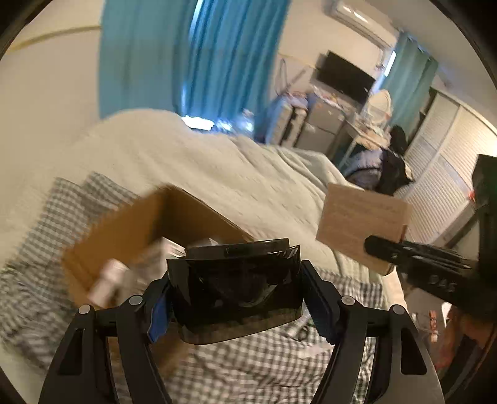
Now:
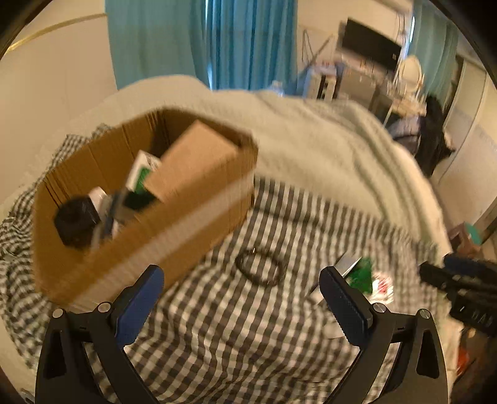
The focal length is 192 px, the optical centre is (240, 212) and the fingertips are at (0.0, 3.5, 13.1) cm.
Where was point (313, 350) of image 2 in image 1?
[292, 367]
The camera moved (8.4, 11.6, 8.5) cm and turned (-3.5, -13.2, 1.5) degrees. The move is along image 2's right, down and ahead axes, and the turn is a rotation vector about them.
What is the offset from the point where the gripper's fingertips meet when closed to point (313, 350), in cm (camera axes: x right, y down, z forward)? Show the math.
In image 1: (292, 367)
Lens distortion: too large to triangulate
Estimated depth: about 18.9 cm
Right of the camera: about 9.5 cm
Down from the camera: about 17.9 cm
Offset = (right, down, depth) - fingertips = (9.5, 17.9, 18.9) - (0.0, 3.5, 13.1) = (9.5, 14.4, 5.8) cm
Would closing now pinch that exact spot? no
